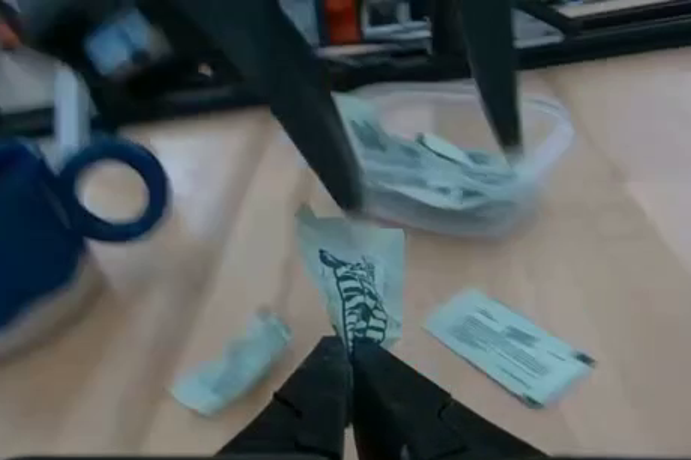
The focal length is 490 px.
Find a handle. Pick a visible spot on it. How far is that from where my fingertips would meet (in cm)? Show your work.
Where the fingertips would meet: pixel (344, 356), depth ≈ 10.9 cm
Handle: pixel (108, 149), depth ≈ 27.2 cm
Ahead = object depth − fingertip depth = 27.2 − 10.9 = 16.3 cm
Right of the fingertips ≈ -11.6 cm
Down from the fingertips ≈ -8.8 cm
Total distance = √(ahead² + right² + down²) = √(16.3² + (-11.6)² + (-8.8)²) = 21.9 cm
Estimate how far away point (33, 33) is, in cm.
13.4
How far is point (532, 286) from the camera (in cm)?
22.9
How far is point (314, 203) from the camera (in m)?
0.326
